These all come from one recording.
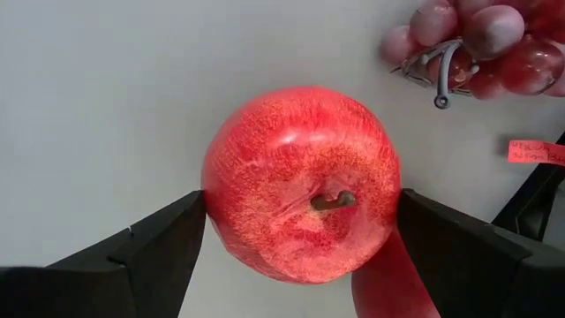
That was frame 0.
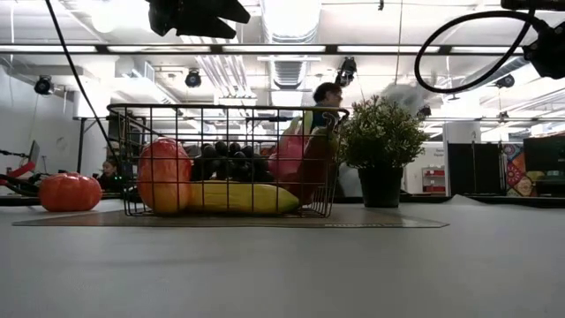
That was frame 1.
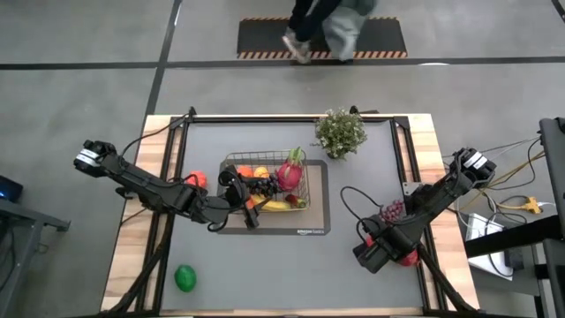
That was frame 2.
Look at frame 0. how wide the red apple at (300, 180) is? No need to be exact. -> The red apple at (300, 180): about 65 mm.
